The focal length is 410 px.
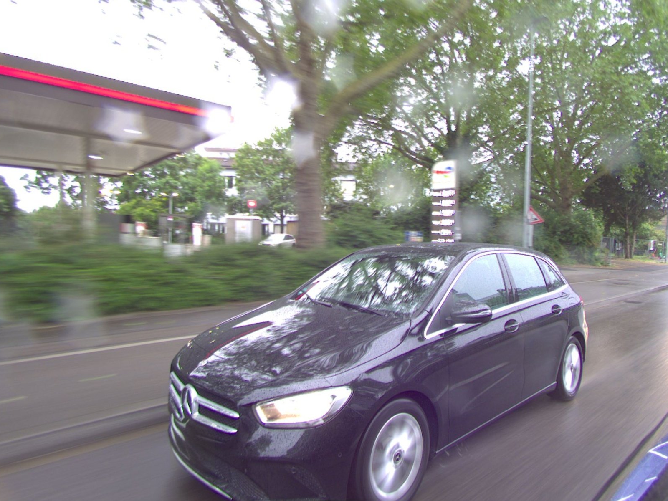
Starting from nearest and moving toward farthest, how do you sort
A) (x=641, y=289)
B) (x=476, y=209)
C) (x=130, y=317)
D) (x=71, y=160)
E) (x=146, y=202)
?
1. (x=130, y=317)
2. (x=641, y=289)
3. (x=71, y=160)
4. (x=476, y=209)
5. (x=146, y=202)

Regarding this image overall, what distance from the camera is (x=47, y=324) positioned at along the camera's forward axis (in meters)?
6.15

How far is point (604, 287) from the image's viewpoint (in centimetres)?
1388

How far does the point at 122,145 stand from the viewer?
59.9 ft

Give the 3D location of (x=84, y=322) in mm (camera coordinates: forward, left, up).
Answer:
(6371, 3861, -1066)

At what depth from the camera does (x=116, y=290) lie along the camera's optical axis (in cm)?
695

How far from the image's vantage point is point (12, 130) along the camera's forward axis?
51.9 feet

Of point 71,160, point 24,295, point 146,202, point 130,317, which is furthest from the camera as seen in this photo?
point 146,202

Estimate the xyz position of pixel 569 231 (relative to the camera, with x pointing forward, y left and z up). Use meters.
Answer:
(29.90, -16.92, 1.32)

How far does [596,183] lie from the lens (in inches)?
1349

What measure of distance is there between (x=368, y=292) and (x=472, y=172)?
25963mm

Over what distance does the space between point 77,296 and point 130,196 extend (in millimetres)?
39856

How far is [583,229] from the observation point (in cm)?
2922

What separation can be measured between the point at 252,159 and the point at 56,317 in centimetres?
4179

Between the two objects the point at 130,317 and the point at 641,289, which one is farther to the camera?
the point at 641,289

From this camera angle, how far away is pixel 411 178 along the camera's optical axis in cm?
3796

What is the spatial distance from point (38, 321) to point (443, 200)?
13055 millimetres

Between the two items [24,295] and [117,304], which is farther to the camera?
[117,304]

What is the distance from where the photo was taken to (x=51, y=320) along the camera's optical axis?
6.39 meters

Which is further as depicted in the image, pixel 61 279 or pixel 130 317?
pixel 130 317

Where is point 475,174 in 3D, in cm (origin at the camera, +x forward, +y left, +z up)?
(2765, -944, 490)

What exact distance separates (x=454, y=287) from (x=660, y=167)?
140 ft

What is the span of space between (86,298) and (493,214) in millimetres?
28655
